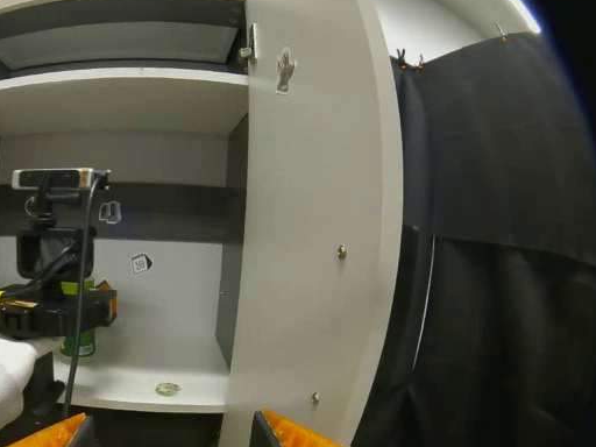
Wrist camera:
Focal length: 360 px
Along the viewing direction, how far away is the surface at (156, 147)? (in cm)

around 64.9 cm

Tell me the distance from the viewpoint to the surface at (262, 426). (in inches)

around 4.7 in

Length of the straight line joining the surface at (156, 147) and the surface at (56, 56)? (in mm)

around 344 mm

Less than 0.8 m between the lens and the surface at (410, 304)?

no

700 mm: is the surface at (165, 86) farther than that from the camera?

no

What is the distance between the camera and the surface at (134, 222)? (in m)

around 0.631 m

